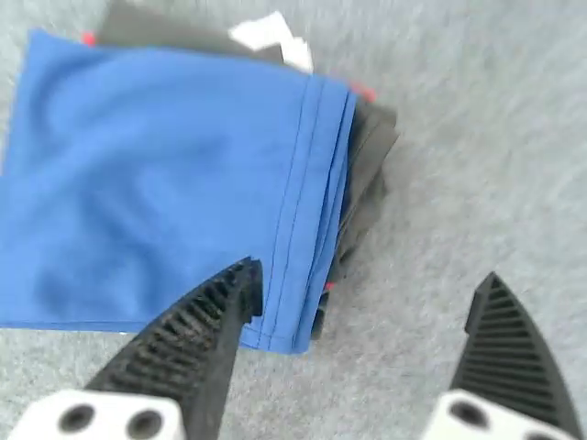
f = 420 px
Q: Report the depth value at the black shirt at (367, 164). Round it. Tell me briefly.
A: I'd say 8 inches.
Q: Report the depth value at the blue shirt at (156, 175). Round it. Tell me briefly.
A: I'd say 8 inches.
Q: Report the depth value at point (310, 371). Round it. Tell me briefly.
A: I'd say 11 inches.
